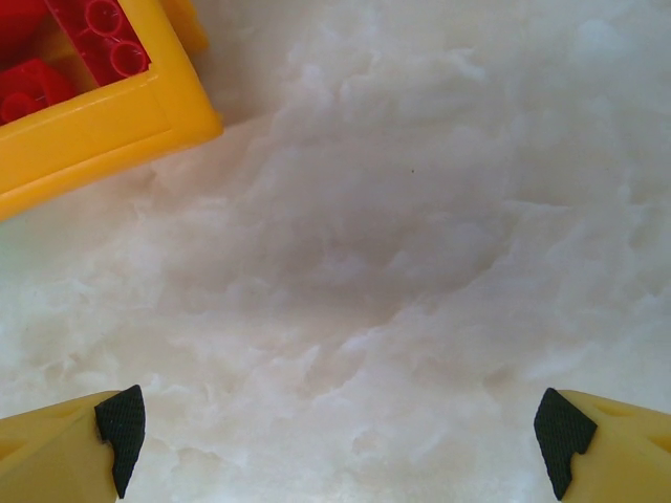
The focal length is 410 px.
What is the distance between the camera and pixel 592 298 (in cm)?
15.1

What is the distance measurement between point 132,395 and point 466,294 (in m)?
0.117

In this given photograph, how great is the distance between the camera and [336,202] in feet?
0.553

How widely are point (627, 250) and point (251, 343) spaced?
0.148m

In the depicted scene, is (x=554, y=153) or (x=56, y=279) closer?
(x=554, y=153)

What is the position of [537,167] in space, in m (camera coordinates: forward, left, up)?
(0.159, -0.078, 0.034)

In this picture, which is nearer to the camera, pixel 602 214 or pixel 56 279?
pixel 602 214

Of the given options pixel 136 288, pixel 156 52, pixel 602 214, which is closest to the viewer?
pixel 156 52

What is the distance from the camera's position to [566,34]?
0.163 meters

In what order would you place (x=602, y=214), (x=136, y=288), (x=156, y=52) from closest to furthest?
(x=156, y=52), (x=602, y=214), (x=136, y=288)

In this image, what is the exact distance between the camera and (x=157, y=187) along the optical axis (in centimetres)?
18.1

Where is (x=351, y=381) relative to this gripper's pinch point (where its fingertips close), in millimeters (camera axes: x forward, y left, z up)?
(66, -6, -13)

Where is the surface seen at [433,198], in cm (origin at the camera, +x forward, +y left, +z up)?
(16.3, -3.9, 2.3)

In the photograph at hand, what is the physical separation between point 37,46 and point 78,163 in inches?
3.23

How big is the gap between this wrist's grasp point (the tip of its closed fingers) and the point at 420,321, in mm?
73

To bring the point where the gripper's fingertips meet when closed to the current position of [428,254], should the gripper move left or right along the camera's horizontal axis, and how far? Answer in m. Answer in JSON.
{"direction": "right", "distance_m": 0.035}

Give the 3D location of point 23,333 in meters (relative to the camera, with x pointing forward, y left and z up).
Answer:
(0.182, 0.140, -0.035)

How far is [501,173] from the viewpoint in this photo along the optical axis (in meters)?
0.160

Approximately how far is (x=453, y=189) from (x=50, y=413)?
0.143 meters

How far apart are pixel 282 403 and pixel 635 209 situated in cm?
15.3

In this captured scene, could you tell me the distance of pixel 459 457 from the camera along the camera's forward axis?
0.151 meters

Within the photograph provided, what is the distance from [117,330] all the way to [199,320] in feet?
0.124

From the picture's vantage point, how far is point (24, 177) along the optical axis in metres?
0.147

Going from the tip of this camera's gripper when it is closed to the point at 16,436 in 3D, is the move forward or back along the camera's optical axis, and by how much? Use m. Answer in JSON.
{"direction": "back", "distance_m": 0.023}

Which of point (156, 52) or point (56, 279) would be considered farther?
point (56, 279)

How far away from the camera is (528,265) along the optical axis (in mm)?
155

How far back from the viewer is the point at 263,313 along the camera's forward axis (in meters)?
0.168
